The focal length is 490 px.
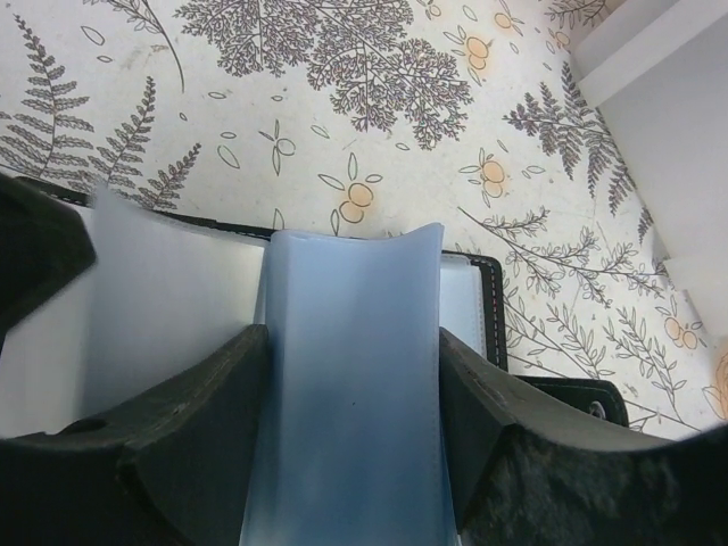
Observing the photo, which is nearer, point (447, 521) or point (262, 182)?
point (447, 521)

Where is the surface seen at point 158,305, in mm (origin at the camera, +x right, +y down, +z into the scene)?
(-60, 9, 141)

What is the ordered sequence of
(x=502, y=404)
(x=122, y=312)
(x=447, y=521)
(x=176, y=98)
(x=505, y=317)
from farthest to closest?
(x=505, y=317) > (x=176, y=98) > (x=122, y=312) > (x=447, y=521) > (x=502, y=404)

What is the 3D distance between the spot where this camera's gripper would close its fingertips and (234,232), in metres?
0.050

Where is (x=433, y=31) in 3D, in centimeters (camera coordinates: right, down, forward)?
(3.0, -10.3, 21.2)

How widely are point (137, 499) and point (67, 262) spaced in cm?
5.1

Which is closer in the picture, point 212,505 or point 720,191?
point 212,505

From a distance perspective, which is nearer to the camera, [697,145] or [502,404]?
[502,404]

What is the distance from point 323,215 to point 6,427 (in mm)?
111

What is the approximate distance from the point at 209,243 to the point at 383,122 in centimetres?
8.4

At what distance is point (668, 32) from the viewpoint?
0.619 ft

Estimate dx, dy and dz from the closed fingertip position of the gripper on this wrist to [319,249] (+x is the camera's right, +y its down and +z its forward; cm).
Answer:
(-0.8, -2.7, 0.2)

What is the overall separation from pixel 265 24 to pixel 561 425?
0.567ft

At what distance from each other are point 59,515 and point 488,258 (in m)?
0.165

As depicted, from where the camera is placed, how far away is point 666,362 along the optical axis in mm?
210

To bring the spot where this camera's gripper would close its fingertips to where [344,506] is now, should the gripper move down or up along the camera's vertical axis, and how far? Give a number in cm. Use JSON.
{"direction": "down", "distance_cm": 4.0}

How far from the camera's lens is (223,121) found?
0.168m

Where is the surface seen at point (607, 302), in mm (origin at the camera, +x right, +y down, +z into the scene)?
(101, 12, 207)

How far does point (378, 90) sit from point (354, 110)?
0.015 meters

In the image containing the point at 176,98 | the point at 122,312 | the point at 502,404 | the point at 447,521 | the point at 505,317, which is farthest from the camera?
the point at 505,317

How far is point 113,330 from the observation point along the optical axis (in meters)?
0.136

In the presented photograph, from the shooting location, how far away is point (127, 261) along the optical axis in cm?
14.0

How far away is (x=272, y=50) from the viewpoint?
0.182 metres

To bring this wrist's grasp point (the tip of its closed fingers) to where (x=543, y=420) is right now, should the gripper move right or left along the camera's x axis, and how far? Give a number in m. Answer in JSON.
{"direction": "right", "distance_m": 0.035}

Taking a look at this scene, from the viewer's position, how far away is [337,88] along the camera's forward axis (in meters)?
0.188

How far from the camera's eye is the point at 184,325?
0.468ft

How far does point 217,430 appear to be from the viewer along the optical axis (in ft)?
0.314
